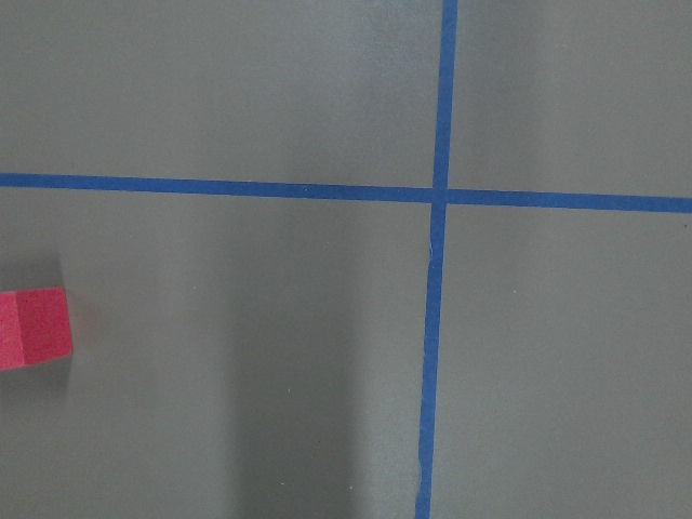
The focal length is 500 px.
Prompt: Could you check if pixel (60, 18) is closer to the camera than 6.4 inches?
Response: No

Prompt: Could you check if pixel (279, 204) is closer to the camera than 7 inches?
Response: No

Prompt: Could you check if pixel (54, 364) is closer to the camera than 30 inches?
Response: Yes

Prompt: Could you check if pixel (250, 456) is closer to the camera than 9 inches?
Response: No

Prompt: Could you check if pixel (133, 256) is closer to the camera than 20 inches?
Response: Yes

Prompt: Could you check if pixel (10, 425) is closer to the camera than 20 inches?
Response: Yes

